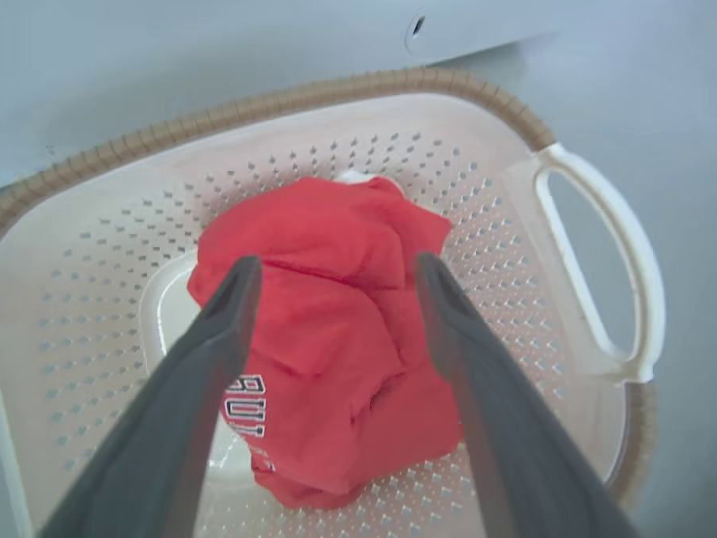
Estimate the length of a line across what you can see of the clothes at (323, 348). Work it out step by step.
Physical size: about 20.5 cm
Edges: (316, 177), (331, 508)
Size in pixels = sqrt((331 - 316)^2 + (508 - 177)^2) = 331 px
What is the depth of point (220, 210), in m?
0.271
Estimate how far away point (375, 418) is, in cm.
23.0
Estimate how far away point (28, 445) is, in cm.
17.3
